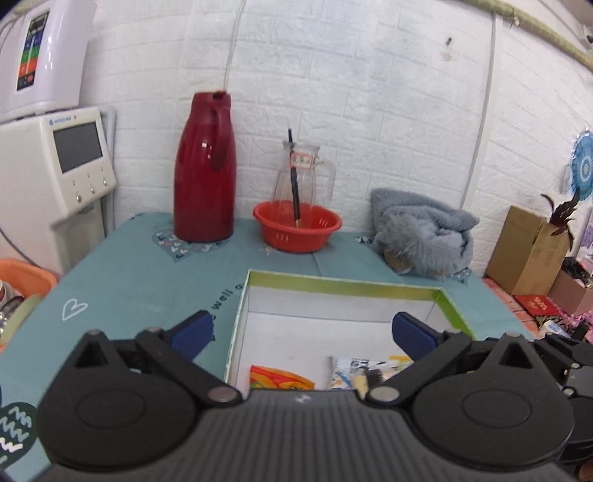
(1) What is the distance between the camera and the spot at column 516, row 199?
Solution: 0.696 m
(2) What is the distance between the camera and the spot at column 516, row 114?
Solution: 0.571 m
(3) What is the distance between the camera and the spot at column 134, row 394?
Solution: 0.050 m
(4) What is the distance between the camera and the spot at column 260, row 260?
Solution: 0.508 m
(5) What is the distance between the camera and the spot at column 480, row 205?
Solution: 0.697 m
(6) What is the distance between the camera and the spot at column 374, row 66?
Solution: 0.525 m
